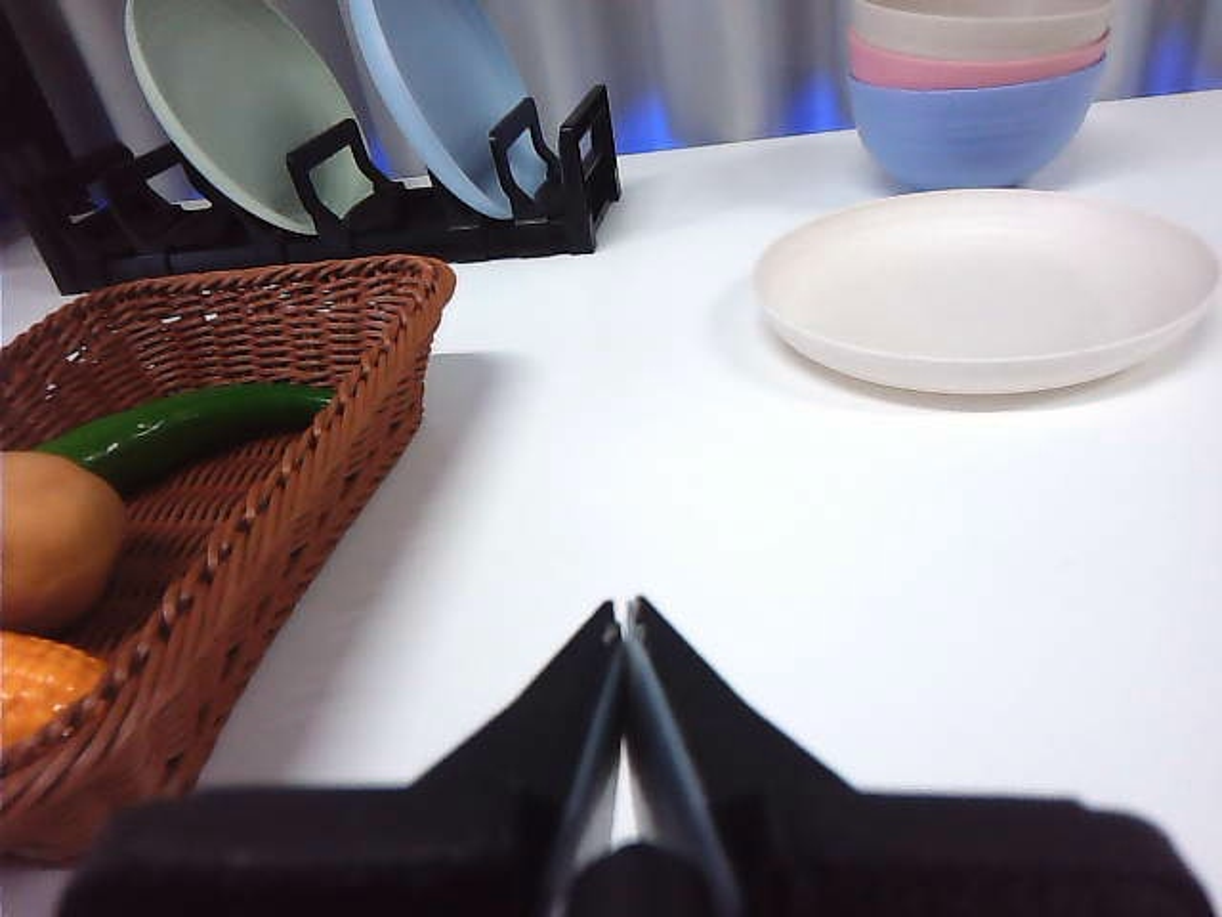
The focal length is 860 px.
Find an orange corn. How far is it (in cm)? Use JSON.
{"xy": [35, 690], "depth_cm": 23.3}
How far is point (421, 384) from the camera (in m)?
0.39
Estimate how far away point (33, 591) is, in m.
0.27
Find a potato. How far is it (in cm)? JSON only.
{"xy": [48, 537], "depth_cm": 26.6}
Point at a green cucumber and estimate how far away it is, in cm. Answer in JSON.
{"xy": [182, 426], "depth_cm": 36.5}
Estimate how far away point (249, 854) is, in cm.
5.3
